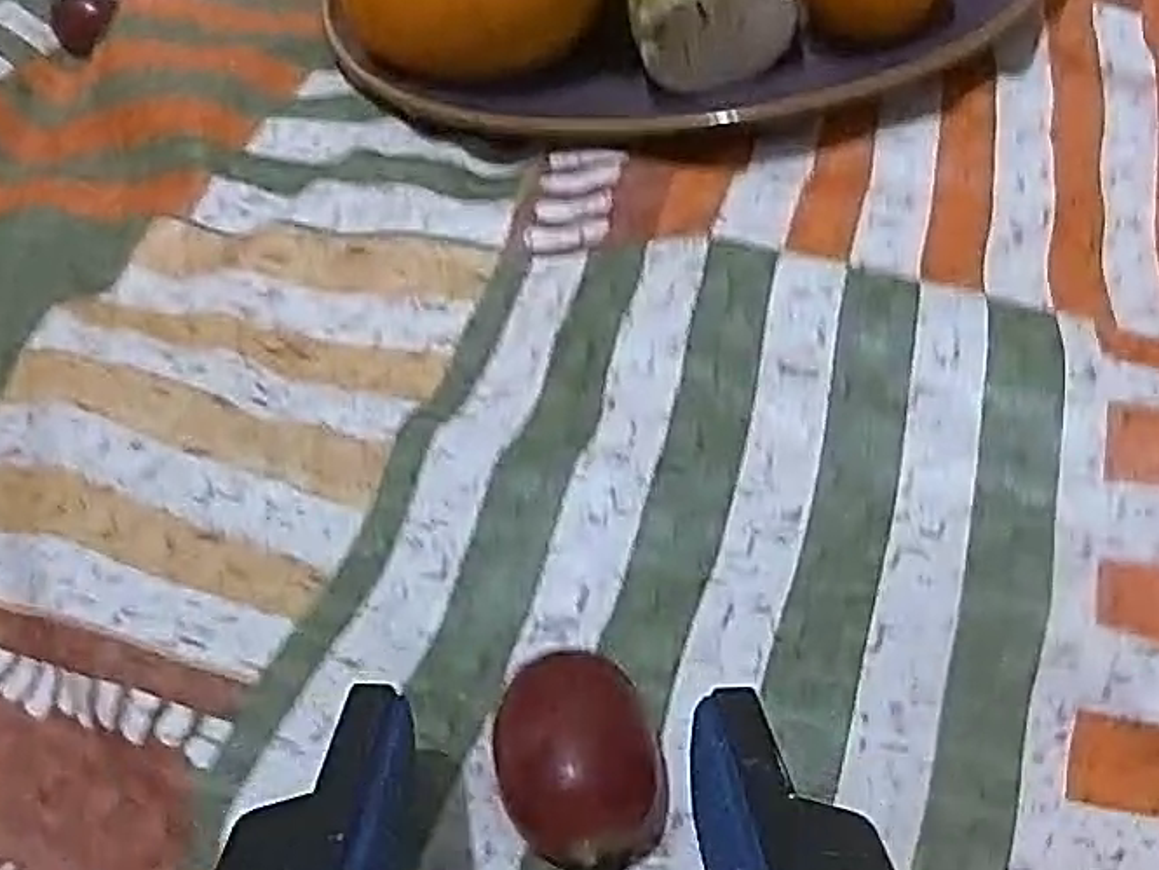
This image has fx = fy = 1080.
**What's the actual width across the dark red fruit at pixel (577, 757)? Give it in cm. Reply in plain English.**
A grasp on the dark red fruit at pixel (577, 757) requires a jaw opening of about 2.0 centimeters.

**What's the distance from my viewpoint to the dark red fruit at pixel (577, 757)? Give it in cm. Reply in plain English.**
The camera's distance to the dark red fruit at pixel (577, 757) comes out to 12.4 centimeters.

